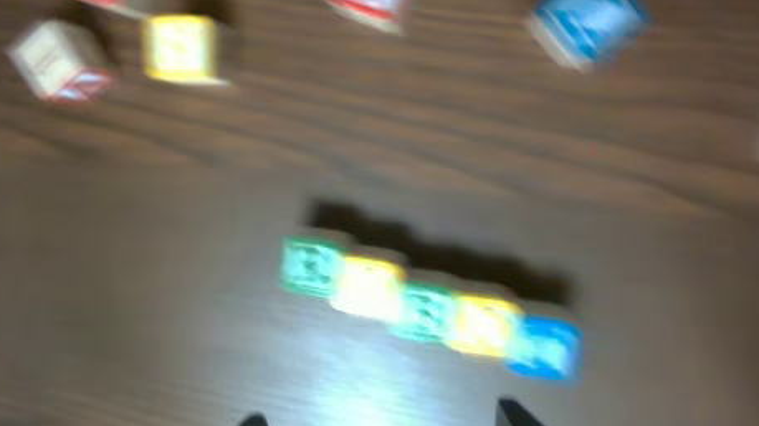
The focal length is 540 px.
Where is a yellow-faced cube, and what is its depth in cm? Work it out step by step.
Pixel: (179, 33)
Opposite edges: (144, 49), (217, 49)
Apparent size = 217 - 144 = 73 px
Real size ≈ 3.7 cm
Depth = focal length * real size / apparent size = 540 * 3.7 / 73 = 27.4 cm
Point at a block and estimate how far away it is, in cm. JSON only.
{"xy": [591, 15], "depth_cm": 23.2}
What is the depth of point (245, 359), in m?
0.33
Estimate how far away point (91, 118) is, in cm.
31.4
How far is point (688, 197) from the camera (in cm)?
27.0
